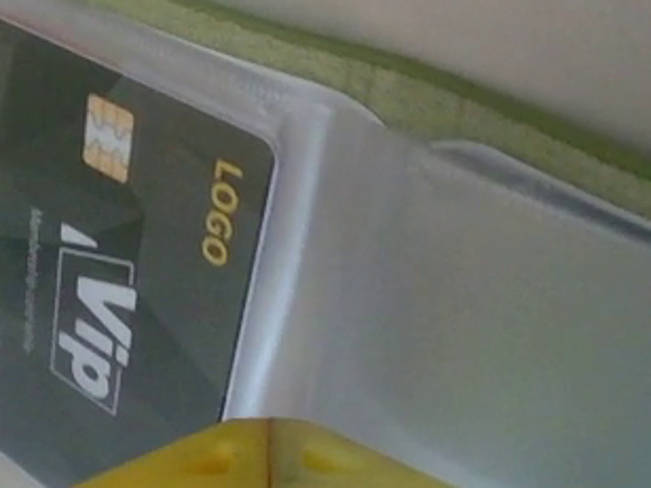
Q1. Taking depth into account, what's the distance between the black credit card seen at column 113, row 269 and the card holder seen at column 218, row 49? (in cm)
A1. 3.8 cm

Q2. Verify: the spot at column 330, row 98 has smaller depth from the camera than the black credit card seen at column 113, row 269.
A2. yes

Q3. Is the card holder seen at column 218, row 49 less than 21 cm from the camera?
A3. yes

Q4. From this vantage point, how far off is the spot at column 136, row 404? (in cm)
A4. 13.1 cm

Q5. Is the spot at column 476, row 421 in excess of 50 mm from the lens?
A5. yes

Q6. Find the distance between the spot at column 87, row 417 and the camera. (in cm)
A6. 14.0 cm

